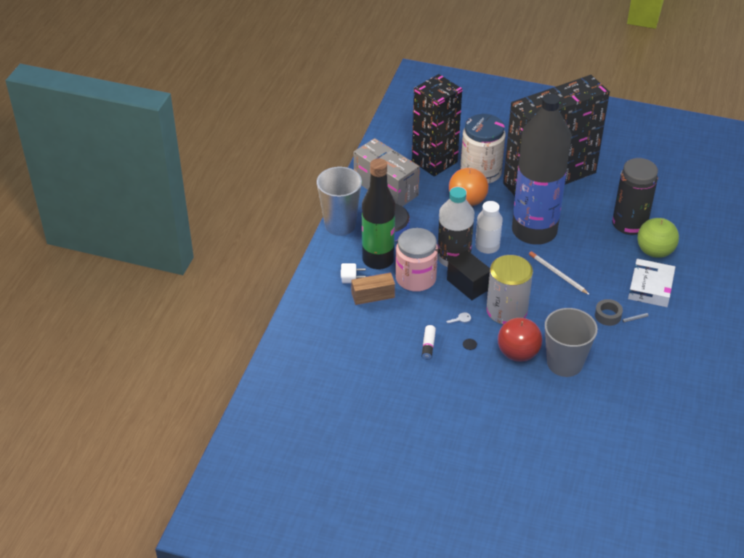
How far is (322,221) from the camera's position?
242.4 centimetres

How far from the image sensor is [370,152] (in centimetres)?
245.0

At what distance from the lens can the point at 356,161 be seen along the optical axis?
2465mm

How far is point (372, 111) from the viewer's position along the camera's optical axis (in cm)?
409.2

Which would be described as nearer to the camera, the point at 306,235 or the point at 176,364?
the point at 176,364

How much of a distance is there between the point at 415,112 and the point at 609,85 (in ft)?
6.247

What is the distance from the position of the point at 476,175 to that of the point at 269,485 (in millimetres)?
770

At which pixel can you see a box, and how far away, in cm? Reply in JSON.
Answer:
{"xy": [436, 124], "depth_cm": 242.2}

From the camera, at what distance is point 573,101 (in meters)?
2.356

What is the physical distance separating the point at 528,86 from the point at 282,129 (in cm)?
144.3

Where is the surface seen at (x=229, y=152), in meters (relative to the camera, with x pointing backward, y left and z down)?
(-3.943, 0.448, -0.397)

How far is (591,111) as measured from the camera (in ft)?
7.842

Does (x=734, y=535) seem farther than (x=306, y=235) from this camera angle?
No

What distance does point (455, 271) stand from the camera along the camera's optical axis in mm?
2270

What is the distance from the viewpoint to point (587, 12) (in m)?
4.496

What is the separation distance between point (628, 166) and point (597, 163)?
190 millimetres

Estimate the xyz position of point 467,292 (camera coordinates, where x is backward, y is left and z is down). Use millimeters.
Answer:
(-2272, -173, 24)

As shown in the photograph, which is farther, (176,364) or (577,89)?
(176,364)
